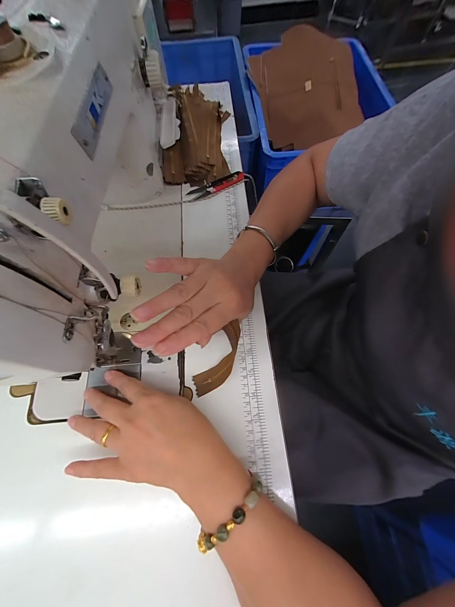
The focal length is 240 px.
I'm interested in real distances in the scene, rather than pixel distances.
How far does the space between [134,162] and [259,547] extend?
458 mm

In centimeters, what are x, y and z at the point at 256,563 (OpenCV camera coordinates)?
(2.3, 20.3, 18.8)

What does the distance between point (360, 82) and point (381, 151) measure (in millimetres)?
567

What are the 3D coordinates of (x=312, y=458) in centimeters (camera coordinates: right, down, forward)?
(11.5, 20.9, 32.6)

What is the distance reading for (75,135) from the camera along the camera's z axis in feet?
0.599

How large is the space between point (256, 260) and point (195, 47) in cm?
88.0

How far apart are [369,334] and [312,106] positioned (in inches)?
22.63

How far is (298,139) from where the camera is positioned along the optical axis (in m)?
0.621

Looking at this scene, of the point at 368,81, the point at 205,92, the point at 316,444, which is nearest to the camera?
the point at 316,444

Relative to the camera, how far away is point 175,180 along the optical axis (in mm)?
421

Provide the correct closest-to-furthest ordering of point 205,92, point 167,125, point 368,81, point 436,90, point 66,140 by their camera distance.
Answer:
point 66,140
point 436,90
point 167,125
point 205,92
point 368,81

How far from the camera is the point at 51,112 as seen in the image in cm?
16.7

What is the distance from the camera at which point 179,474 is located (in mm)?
216

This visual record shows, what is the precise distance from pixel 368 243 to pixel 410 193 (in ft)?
0.213

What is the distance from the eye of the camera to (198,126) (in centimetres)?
45.0

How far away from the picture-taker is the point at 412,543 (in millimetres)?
523

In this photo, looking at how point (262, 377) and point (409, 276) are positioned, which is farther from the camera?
point (262, 377)

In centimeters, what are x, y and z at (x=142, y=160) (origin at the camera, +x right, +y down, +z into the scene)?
(-12.7, -21.3, 35.9)

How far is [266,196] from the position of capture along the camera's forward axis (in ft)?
1.127

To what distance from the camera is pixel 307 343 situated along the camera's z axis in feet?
1.644

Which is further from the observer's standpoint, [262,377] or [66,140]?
[262,377]

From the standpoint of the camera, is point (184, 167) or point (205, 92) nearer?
point (184, 167)

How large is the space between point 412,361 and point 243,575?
22.8 centimetres
